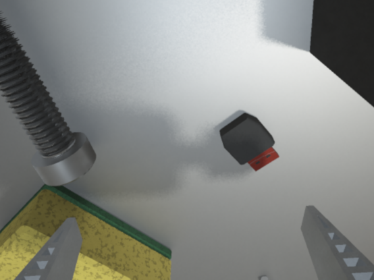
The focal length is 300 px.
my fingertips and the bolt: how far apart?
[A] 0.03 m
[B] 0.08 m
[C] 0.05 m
[B]
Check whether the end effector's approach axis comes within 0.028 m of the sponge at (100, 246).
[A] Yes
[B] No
[B]
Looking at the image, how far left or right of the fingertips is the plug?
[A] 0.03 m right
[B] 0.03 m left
[A]
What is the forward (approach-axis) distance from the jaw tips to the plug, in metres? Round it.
0.03 m.
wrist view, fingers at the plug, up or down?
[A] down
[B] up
[B]
